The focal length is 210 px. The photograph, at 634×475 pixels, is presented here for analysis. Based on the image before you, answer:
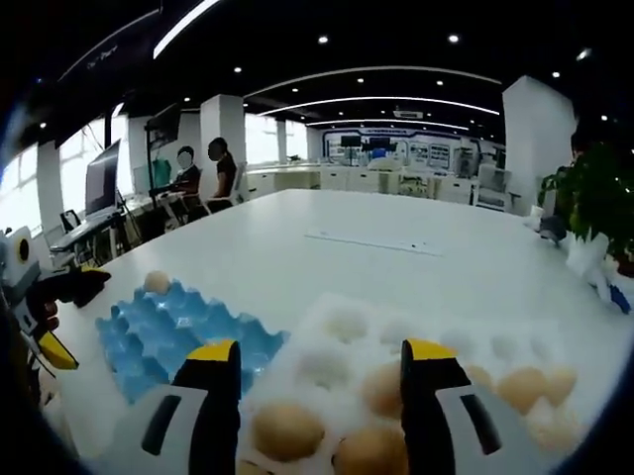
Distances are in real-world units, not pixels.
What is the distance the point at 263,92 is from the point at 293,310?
220.90 inches

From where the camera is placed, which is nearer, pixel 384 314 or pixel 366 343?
pixel 366 343

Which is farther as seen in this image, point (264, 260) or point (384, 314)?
point (264, 260)

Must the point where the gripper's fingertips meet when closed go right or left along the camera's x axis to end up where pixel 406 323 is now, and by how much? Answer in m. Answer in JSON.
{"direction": "right", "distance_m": 0.069}

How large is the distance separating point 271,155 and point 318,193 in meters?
5.781

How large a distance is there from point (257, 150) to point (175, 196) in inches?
174.83

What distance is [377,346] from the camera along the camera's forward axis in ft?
0.497

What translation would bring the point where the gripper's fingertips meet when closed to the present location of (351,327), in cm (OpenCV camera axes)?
(1.6, 1.7, 4.8)

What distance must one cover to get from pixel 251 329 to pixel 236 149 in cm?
488.3

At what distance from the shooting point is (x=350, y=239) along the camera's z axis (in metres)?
0.446

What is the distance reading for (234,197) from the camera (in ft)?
6.572

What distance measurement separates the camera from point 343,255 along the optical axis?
0.378 meters

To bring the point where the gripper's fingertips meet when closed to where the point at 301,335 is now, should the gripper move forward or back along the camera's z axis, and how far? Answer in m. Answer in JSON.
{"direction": "forward", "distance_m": 0.039}

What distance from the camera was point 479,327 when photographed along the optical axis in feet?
0.493

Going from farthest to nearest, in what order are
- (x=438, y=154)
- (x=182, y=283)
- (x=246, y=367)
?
(x=438, y=154) > (x=182, y=283) > (x=246, y=367)

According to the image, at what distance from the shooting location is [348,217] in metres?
0.611

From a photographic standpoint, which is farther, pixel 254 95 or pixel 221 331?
pixel 254 95

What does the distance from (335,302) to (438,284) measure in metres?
0.176

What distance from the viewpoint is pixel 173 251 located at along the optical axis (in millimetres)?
415

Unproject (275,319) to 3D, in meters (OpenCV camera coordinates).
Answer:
(-0.052, 0.085, 0.229)

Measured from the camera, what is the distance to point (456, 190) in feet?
6.950

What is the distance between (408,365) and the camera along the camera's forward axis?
0.076 m

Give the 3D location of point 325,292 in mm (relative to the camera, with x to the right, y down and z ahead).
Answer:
(7, 63, 277)

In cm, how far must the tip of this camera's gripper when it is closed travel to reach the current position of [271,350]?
6.8

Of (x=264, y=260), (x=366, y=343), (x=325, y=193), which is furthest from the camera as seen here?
(x=325, y=193)

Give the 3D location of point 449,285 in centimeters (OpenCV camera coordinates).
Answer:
(19.5, 6.0, 27.0)

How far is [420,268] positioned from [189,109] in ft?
18.941
